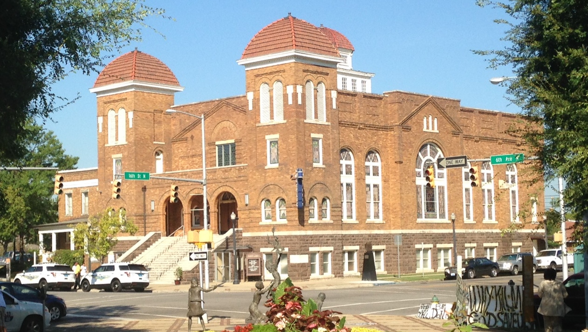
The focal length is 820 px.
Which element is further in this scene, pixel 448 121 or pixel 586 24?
pixel 448 121

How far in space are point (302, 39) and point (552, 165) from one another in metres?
35.9

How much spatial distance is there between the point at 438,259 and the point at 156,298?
26.2 metres

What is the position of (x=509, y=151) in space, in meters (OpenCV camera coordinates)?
(17.10, -1.16, 65.38)

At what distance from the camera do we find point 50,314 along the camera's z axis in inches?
1086

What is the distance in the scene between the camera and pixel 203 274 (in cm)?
5144

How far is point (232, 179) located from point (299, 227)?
19.9 feet

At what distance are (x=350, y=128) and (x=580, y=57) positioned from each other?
38.5 metres

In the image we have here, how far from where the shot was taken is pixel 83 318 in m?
29.5

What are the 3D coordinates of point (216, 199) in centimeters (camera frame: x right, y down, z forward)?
(-507, 222, 5419)

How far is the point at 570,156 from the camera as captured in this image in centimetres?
1550

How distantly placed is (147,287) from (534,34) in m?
35.3

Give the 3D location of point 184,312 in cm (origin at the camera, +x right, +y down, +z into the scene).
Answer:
(-401, 535, 3009)

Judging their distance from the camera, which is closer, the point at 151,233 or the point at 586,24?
the point at 586,24

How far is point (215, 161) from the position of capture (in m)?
55.7

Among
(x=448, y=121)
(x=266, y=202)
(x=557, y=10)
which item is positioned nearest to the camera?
(x=557, y=10)

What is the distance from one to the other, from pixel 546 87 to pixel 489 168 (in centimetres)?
4802

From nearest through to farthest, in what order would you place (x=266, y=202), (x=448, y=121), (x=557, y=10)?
1. (x=557, y=10)
2. (x=266, y=202)
3. (x=448, y=121)

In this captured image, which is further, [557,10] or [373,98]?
[373,98]

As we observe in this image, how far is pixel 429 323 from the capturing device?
78.5 ft

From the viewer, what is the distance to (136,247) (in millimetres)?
55375

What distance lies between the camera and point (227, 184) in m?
52.8

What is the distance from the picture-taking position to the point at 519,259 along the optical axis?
5406 cm
